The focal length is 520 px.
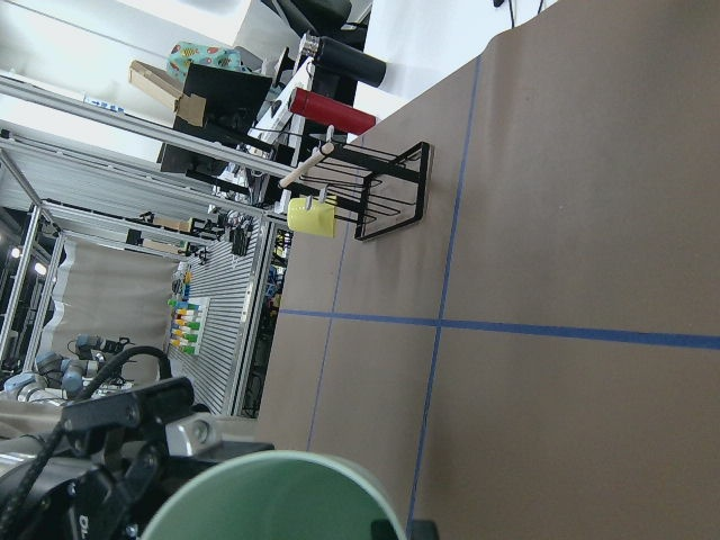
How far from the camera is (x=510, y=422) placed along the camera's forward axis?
1.826 feet

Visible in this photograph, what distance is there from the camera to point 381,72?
4.512ft

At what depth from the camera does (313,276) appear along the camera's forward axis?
124.1 cm

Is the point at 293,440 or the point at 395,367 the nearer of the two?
the point at 395,367

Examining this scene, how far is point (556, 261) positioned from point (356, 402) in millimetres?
477

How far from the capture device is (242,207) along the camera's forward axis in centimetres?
204.5

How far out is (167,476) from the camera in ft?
0.954

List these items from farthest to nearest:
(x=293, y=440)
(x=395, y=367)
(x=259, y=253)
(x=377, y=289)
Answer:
1. (x=259, y=253)
2. (x=293, y=440)
3. (x=377, y=289)
4. (x=395, y=367)

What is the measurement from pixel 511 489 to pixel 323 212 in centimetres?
53.6

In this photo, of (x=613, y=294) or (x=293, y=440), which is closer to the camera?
(x=613, y=294)

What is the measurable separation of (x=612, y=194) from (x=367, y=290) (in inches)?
20.47

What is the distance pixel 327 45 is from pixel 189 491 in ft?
4.270

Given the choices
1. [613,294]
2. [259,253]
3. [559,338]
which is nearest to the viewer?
[613,294]

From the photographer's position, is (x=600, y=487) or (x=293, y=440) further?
(x=293, y=440)

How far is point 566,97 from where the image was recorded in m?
0.581

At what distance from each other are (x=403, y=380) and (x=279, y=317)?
2.329 ft

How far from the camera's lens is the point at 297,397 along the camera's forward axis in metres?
1.165

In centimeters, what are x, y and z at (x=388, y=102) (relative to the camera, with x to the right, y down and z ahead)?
(7.2, -41.6, 130.8)

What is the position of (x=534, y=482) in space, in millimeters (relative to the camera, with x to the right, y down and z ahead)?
(172, 210, 509)

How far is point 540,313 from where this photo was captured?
550mm

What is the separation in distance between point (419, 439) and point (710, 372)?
400 mm

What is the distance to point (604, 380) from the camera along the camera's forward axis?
462mm

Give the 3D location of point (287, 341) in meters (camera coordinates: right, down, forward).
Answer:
(-0.185, 0.186, 1.317)
